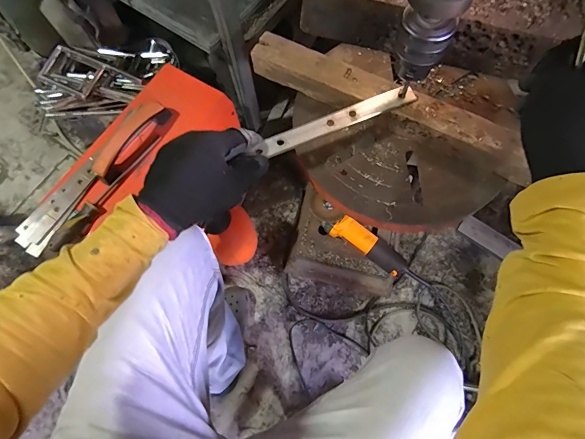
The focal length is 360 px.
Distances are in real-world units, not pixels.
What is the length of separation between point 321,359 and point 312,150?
673 millimetres

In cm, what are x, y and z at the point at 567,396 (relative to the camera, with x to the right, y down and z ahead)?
(17.4, 11.2, 23.0)

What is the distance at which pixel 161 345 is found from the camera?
1.604 ft

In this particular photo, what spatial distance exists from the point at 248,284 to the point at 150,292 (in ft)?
1.845

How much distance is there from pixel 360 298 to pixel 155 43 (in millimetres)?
974

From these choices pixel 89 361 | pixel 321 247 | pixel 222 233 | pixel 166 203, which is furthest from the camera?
pixel 321 247

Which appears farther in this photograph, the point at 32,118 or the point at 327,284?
the point at 32,118

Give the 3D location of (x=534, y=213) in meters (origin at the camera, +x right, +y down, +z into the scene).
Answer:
(0.211, -0.005, 0.317)

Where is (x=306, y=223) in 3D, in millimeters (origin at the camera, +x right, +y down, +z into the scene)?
(40, 12, 1003)

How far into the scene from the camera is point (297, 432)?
47.9 cm

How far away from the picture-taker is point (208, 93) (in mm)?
820

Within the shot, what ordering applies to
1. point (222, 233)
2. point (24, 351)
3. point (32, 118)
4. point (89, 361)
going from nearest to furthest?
point (24, 351) → point (89, 361) → point (222, 233) → point (32, 118)

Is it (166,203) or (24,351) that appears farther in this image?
(166,203)

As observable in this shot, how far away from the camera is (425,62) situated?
0.388m

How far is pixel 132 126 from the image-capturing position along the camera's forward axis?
0.760m

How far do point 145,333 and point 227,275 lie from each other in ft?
1.921

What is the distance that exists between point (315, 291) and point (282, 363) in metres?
0.211

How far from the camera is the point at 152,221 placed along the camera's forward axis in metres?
0.359

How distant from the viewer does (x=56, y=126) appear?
1.308 metres

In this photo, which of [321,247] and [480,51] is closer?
[480,51]

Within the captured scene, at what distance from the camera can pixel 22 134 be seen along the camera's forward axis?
129.3cm

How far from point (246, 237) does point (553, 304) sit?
71.0 centimetres

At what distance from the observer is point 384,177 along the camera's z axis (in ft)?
1.590
